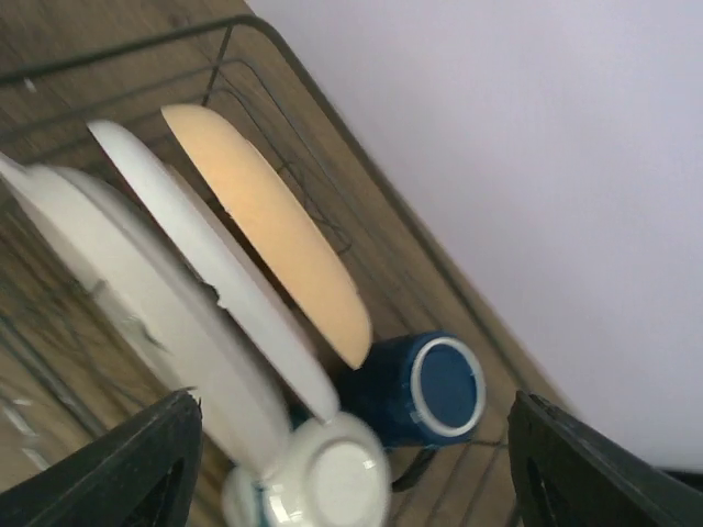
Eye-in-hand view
how far left right up down to get on the small white-and-blue bowl at column 330, row 477
No need to be exact. Reply in plain English.
Answer:
15 millimetres left and 160 millimetres down should do it.
How far ahead along the tool axis is the pale orange plate at column 269, row 231 from the TCP? No need to be exact. Reply in plain English.
Answer:
Estimated 102 millimetres.
Please say distance from gripper finger tip until the dark blue mug at column 423, row 390. No need to be exact. Reply in plain English.
Answer:
216 millimetres.
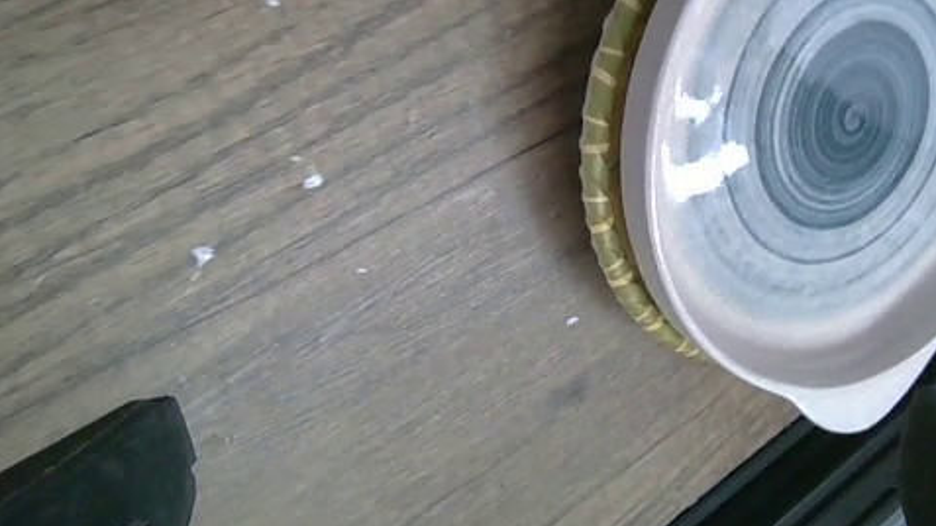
How far ahead along the tool axis is the ribbed yellow-green plate at column 615, row 105 from the TCP? No need to be exact. Reply in plain English.
Answer:
Estimated 131 millimetres.
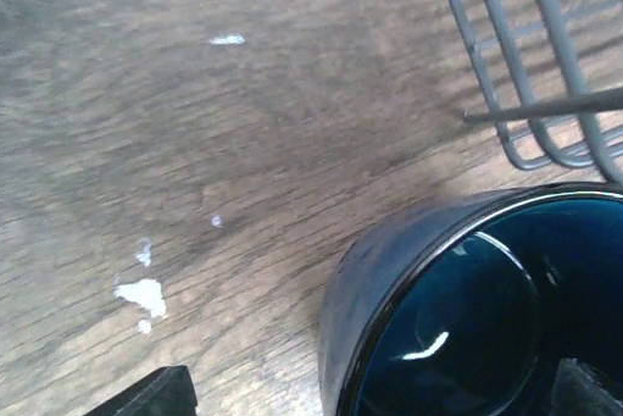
How far ahead along the tool axis is the mug at column 537, row 349 from the TCP? No need to be exact. Reply in plain English.
Answer:
Estimated 59 millimetres.
